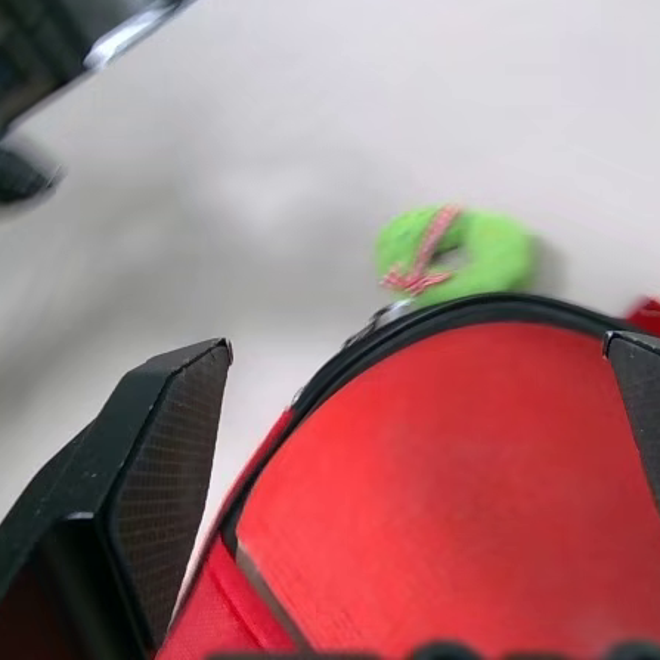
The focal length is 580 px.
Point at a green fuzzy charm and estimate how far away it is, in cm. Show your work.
Position in the image: (492, 247)
Opposite edges: (377, 265), (532, 238)
Span in pixels = √((532 - 377)² + (265 - 238)²) = 157 px
Real span ≈ 7.1 cm
Distance from the camera = focal length · real span / span in pixels = 580 · 7.1 / 157 = 26.2 cm
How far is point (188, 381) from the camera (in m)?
0.08
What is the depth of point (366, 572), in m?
0.18
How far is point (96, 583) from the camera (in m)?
0.06
